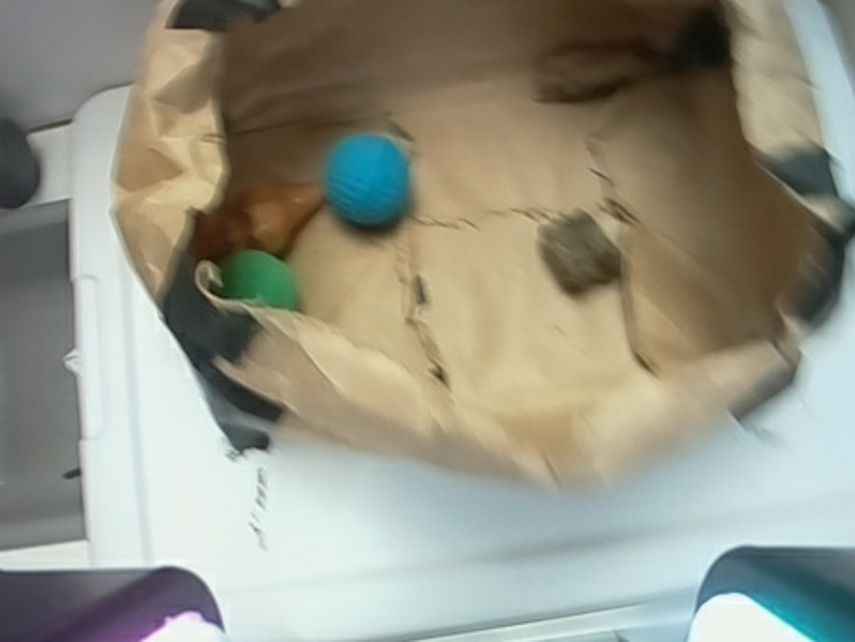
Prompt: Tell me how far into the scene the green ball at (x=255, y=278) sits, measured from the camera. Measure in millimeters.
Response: 272 mm

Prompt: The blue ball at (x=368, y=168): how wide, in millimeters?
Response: 37 mm

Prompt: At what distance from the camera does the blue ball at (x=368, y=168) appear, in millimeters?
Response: 275 mm

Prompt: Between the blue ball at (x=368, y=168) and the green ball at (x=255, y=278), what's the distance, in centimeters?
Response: 7.0 cm

